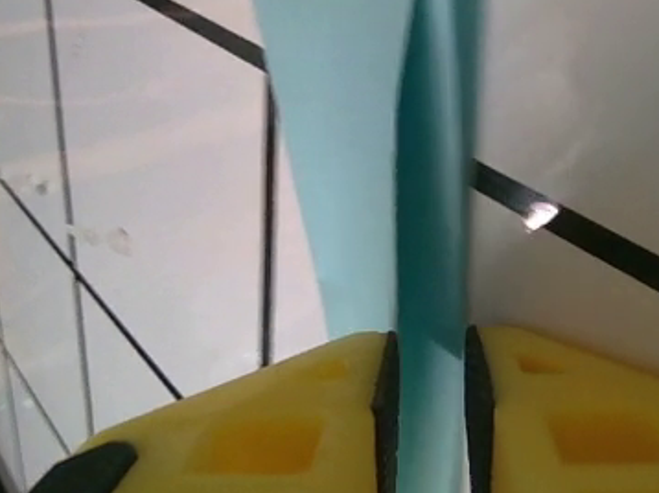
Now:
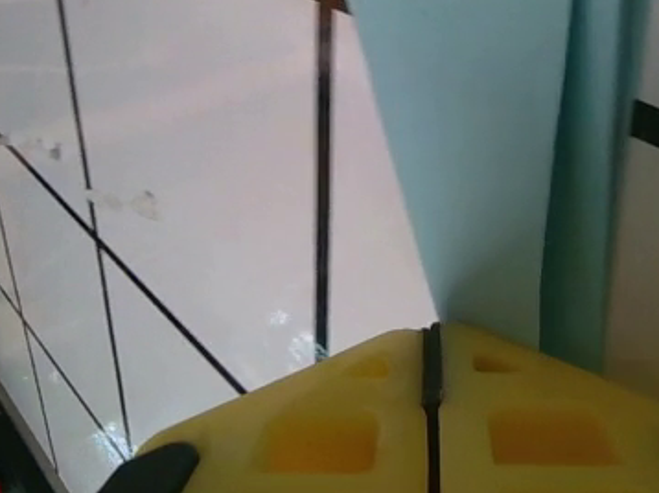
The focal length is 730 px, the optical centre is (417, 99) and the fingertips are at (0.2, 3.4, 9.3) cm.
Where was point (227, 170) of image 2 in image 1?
[190, 211]
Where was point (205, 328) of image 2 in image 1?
[167, 357]
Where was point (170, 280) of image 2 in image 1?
[138, 313]
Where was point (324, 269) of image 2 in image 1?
[268, 303]
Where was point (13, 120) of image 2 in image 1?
[5, 156]
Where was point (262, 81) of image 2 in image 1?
[221, 133]
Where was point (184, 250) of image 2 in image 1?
[151, 284]
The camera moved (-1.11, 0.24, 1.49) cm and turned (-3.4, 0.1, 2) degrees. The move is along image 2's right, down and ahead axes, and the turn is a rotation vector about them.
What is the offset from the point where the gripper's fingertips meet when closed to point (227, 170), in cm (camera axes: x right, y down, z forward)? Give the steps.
In image 1: (190, 211)
Lens distortion: small
Without the rotation = (190, 211) rotated by (3.4, -0.1, -2) degrees = (194, 175)
Parallax in x = 194 - 227 = -33 px
Pixels from centre = 194 - 417 = -223 px
Depth = (focal length * move right - pixels from centre * move ahead) / parallax = (730 * (-1.11) - (-223) * 1.49) / (-33) = (-810.3 - (-332.27)) / (-33) = -478.03 / (-33) = 14.5 cm
Right of the camera = (x - centre x) * depth / focal length = (227 - 417) * 14.5 / 730 = -3.8 cm
Down from the camera = (y - centre y) * depth / focal length = (170 - 99) * 14.5 / 730 = 1.4 cm
From the fingertips = (right, down, depth) - fingertips = (-3.8, 1.4, 14.5) - (0.2, 3.4, 9.3) = (-4.0, -2.0, 5.2) cm
Is that point where the fingertips would close? no
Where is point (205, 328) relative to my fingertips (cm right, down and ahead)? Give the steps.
In image 1: (167, 357)
Lens distortion: small
Without the rotation = (167, 357) rotated by (3.4, -0.1, -2) degrees = (179, 318)
Parallax in x = 179 - 205 = -26 px
Pixels from centre = 179 - 417 = -238 px
Depth = (focal length * move right - pixels from centre * move ahead) / parallax = (730 * (-1.11) - (-238) * 1.49) / (-26) = (-810.3 - (-354.62)) / (-26) = -455.68 / (-26) = 17.5 cm
Right of the camera = (x - centre x) * depth / focal length = (205 - 417) * 17.5 / 730 = -5.1 cm
Down from the camera = (y - centre y) * depth / focal length = (328 - 99) * 17.5 / 730 = 5.5 cm
From the fingertips = (right, down, depth) - fingertips = (-5.1, 5.5, 17.5) - (0.2, 3.4, 9.3) = (-5.3, 2.1, 8.2) cm
Is that point where the fingertips would close? no
